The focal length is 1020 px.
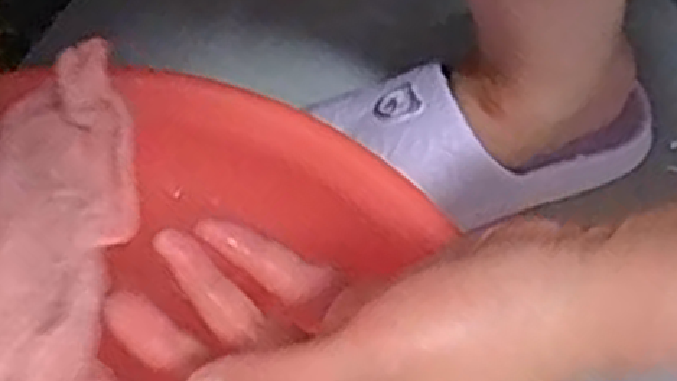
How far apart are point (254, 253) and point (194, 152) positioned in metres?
0.130

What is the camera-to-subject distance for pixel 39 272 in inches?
11.94

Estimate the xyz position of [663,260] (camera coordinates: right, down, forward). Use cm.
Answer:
(8.4, 1.8, 27.7)

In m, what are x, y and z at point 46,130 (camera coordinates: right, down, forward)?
(-0.095, -0.020, 0.329)

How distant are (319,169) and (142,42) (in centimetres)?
34.3

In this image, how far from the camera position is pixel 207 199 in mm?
474

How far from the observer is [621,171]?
598mm

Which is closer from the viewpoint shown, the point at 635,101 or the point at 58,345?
the point at 58,345

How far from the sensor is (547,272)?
27.9cm

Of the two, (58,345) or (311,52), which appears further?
(311,52)

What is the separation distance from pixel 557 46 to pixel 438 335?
0.247m

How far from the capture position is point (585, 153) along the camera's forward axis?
1.903 ft

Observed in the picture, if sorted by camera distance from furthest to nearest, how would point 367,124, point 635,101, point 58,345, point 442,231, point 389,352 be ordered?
1. point 635,101
2. point 367,124
3. point 442,231
4. point 58,345
5. point 389,352

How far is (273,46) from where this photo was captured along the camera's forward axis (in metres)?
0.625

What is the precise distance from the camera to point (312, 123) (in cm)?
44.3

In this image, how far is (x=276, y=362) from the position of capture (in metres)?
0.275

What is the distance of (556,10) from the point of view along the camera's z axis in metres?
0.455

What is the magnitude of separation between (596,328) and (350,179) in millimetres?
188

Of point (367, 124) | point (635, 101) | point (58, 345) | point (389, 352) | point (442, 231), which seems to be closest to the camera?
point (389, 352)

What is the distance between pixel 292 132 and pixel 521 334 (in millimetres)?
195

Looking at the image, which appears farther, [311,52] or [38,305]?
[311,52]

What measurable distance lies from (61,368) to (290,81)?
0.332 m

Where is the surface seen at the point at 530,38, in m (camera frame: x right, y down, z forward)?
(0.086, -0.068, 0.476)
